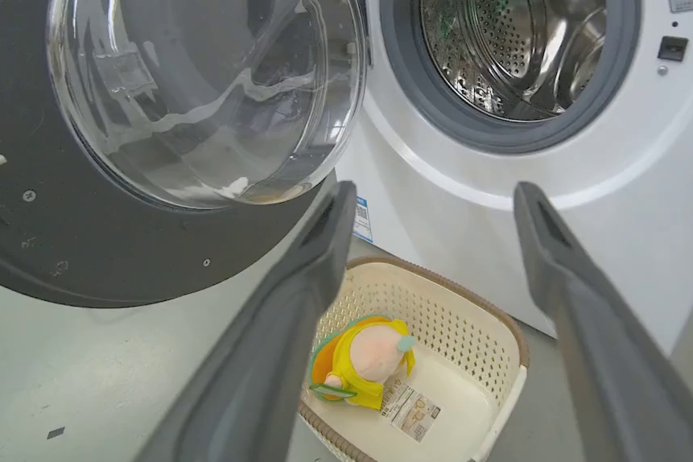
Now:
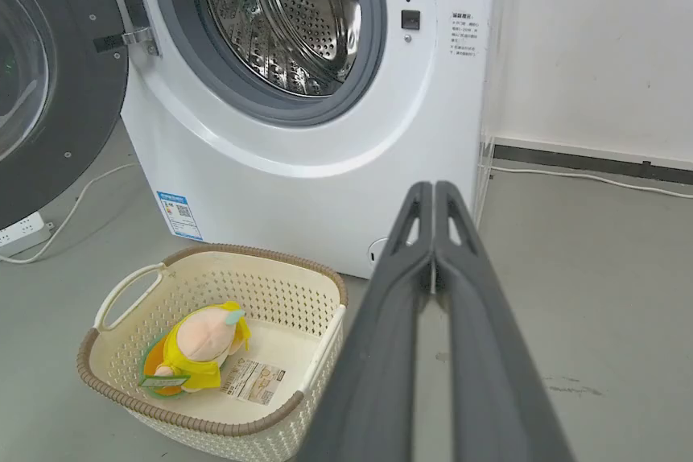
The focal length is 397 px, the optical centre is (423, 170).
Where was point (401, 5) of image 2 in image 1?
[663, 30]
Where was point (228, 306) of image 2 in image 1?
[398, 326]
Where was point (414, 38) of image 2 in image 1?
[672, 71]
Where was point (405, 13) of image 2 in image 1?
[666, 40]
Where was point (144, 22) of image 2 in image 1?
[363, 33]
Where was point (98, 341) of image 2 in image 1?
hidden
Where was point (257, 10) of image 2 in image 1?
[453, 23]
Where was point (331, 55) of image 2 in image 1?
[520, 73]
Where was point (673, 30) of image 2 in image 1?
out of view
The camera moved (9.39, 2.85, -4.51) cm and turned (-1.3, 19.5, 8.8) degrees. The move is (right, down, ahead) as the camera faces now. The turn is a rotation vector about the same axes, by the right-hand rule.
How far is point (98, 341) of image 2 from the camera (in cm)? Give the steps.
Match in image 1: hidden, so can't triangulate
Estimated depth ≈ 47.7 cm
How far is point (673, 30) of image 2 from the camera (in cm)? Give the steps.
Match in image 1: out of view, so can't triangulate
Estimated depth ≈ 84.7 cm
